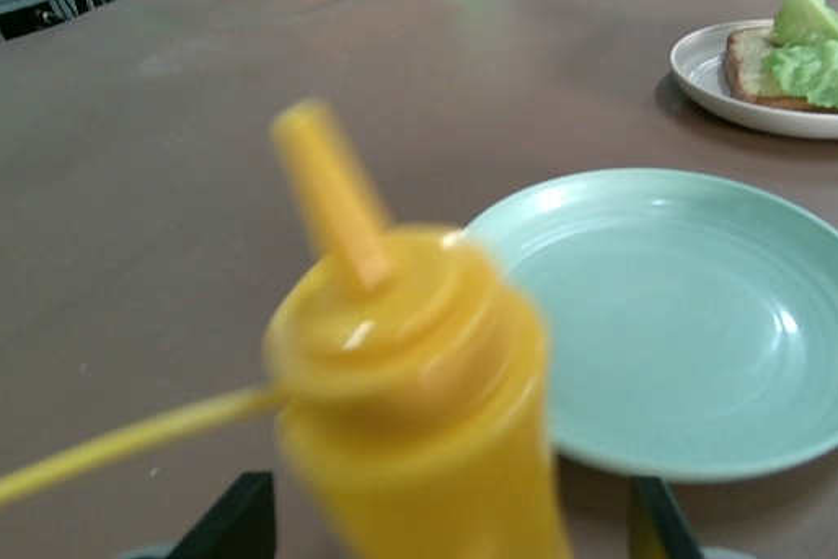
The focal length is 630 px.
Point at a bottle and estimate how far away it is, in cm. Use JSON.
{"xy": [423, 432], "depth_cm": 9.5}
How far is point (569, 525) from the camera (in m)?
0.221
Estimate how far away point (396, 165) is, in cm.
43.1
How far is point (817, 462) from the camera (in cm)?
23.7
